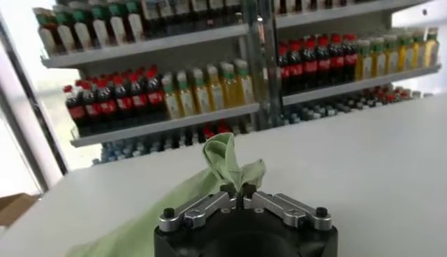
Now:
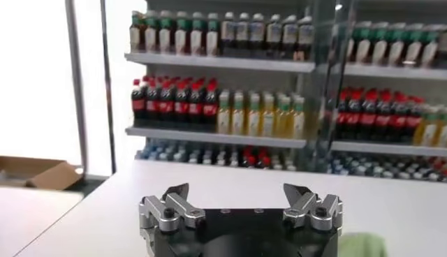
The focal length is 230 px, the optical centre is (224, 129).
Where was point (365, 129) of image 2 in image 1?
[311, 77]
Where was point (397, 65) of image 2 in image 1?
[325, 6]
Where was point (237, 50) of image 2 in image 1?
[166, 28]
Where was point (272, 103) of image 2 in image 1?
[216, 75]
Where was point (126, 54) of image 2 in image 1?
[44, 61]
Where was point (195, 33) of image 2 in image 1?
[115, 20]
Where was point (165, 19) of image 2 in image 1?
[77, 12]
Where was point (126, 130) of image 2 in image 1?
[72, 142]
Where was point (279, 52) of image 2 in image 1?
[210, 19]
